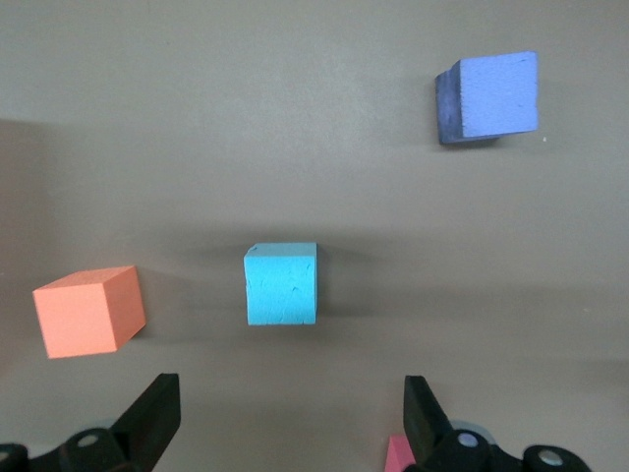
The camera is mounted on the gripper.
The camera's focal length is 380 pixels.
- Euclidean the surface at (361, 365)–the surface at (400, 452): 0.096 metres
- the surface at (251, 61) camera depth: 0.340 metres
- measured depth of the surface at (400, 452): 0.387 metres
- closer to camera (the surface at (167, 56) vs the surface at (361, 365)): the surface at (167, 56)
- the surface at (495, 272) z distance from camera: 0.377 metres
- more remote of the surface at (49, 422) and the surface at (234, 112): the surface at (49, 422)
